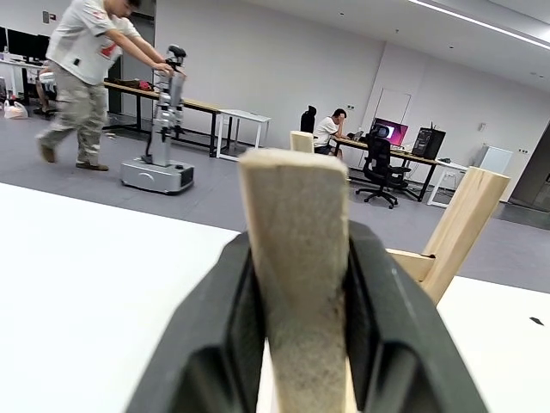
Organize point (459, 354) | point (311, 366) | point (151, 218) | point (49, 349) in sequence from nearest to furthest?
point (459, 354) → point (311, 366) → point (49, 349) → point (151, 218)

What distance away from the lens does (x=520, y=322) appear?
1.441ft

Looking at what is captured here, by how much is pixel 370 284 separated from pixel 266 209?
2.9 centimetres

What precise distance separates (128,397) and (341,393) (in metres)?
0.212

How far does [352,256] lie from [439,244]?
0.635ft

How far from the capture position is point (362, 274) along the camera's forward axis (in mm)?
61

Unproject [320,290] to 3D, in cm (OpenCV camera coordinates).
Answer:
(0.8, 1.8, 6.8)

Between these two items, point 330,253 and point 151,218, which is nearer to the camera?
point 330,253

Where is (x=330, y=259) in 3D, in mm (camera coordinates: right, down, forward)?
(10, 10, 65)

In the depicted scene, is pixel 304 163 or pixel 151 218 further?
pixel 151 218

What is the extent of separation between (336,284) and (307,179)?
0.028 metres

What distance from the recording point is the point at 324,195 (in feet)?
0.200

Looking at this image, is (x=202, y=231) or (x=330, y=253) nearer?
(x=330, y=253)

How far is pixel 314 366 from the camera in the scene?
0.251 feet

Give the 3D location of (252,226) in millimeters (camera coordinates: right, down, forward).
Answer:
(-10, 2, 64)

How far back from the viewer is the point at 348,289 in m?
0.068

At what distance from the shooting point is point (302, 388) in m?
0.080

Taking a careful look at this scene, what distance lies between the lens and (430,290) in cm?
22.1

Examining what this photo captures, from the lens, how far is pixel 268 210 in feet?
0.203

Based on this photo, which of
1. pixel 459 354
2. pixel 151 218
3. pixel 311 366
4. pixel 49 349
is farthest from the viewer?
pixel 151 218

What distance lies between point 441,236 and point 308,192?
0.683 ft

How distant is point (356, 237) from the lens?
71 mm
